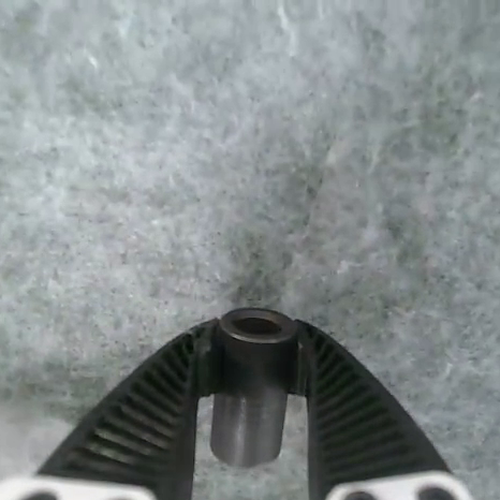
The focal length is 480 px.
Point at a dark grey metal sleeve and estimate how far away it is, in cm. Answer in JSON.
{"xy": [255, 338], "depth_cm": 11.0}
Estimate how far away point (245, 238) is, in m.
0.131
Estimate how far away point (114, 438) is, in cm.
8.4
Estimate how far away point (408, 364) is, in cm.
13.9
